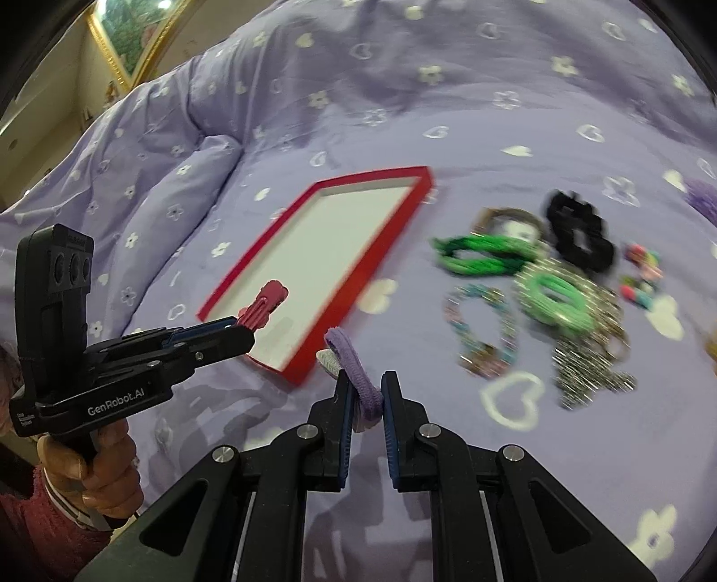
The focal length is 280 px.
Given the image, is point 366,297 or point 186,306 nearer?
point 366,297

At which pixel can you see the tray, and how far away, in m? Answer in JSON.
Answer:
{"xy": [386, 251], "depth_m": 0.261}

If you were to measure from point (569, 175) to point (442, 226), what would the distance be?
16.7 centimetres

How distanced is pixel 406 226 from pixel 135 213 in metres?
0.775

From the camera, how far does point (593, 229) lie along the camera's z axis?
159 millimetres

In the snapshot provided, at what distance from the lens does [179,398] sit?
0.255 metres

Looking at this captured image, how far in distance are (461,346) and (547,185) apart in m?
0.207

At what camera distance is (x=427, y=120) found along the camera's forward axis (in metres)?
0.380

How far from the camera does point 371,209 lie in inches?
13.37

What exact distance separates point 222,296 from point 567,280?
38.7 cm

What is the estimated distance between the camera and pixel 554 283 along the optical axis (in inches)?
6.11

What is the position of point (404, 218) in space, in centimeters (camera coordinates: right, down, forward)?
(4.2, -9.3, 27.7)

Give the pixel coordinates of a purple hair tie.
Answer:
[354,372]

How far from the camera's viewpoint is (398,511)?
0.114 metres

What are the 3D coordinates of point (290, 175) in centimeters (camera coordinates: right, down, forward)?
(-15.4, -27.3, 51.2)

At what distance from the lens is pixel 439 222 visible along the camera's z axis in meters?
0.267

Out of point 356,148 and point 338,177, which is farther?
point 356,148

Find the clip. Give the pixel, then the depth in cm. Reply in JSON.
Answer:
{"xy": [265, 302], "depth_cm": 18.2}

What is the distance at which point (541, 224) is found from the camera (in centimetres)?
19.9

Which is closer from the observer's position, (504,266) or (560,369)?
(560,369)

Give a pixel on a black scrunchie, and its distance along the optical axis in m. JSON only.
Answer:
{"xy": [578, 237], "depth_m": 0.158}
